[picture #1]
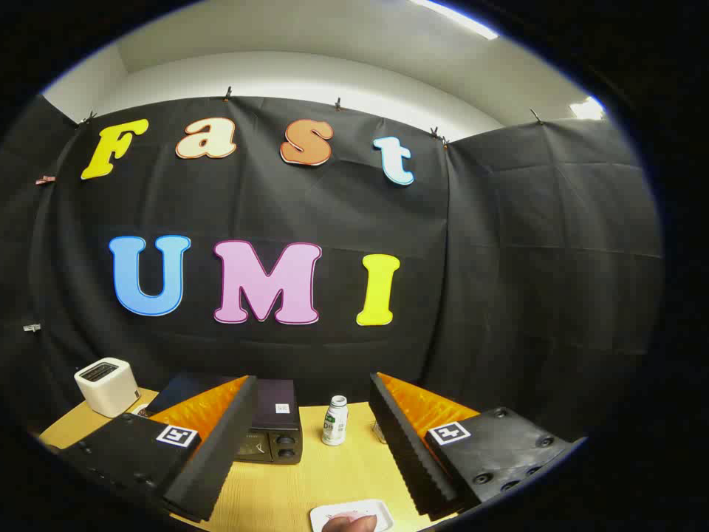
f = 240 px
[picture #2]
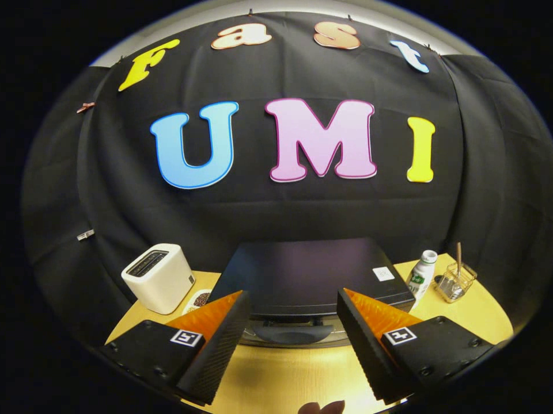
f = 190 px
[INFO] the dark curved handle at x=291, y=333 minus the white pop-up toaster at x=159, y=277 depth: -19.1cm.
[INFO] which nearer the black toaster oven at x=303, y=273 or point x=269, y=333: Point x=269, y=333.
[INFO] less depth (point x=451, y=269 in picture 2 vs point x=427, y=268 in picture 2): Point x=427, y=268 in picture 2.
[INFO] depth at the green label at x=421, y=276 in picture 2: 29.3cm.
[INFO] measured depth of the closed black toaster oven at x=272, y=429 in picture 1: 33.4cm.
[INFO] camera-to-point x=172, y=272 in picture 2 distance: 44.2cm.
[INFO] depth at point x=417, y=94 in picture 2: 46.8cm.
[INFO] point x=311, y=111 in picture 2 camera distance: 52.3cm.
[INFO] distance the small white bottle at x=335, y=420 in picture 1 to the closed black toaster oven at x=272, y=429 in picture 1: 17.8cm.
